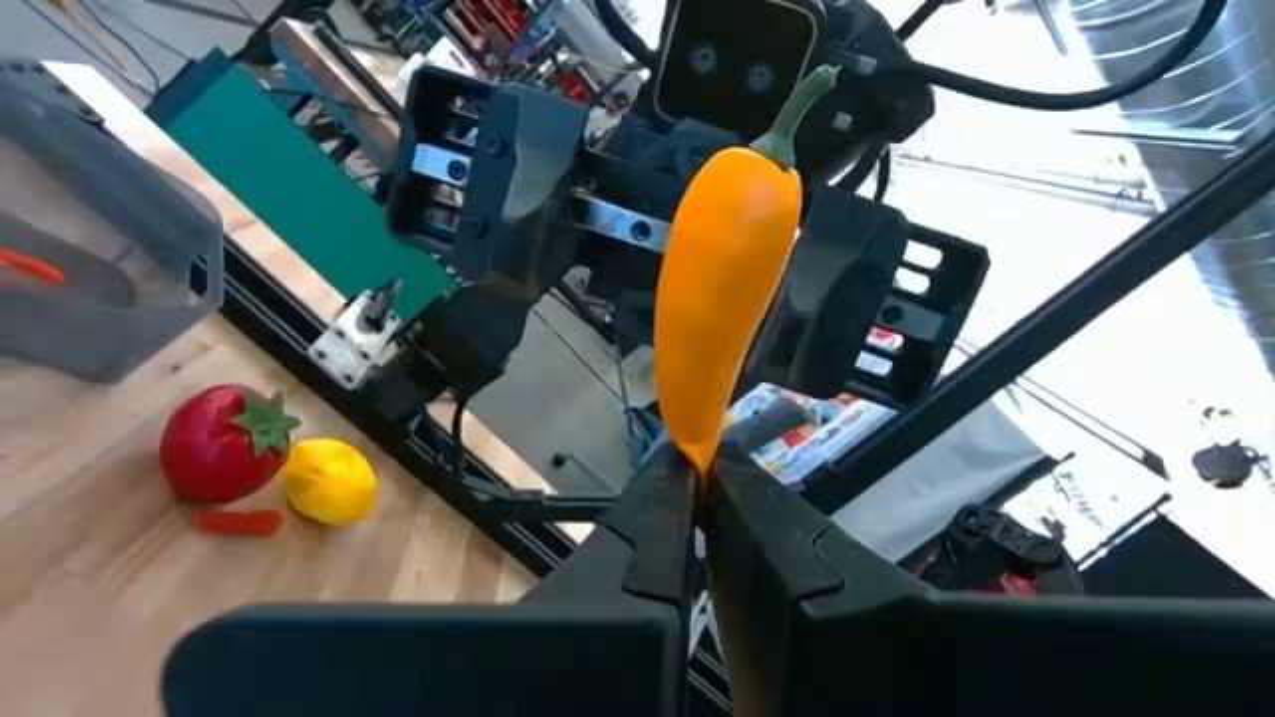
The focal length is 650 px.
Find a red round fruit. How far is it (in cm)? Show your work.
Location: (228, 431)
Edge pixels: (203, 391), (253, 491)
Size in pixels = √((253 - 203)² + (491 - 391)²) = 112 px
Actual size ≈ 6.6 cm
Distance = focal length · actual size / size in pixels = 650 · 6.6 / 112 = 38.3 cm
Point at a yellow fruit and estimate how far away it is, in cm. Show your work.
Location: (329, 477)
Edge pixels: (329, 439), (329, 524)
Size in pixels = 524 - 439 = 85 px
Actual size ≈ 5.9 cm
Distance = focal length · actual size / size in pixels = 650 · 5.9 / 85 = 45.1 cm
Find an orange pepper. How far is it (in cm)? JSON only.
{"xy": [738, 220], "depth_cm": 9.2}
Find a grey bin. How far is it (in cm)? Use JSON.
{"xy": [100, 216], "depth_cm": 46.7}
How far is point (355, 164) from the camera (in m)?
1.513
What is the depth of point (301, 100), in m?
1.360
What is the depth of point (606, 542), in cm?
6.9
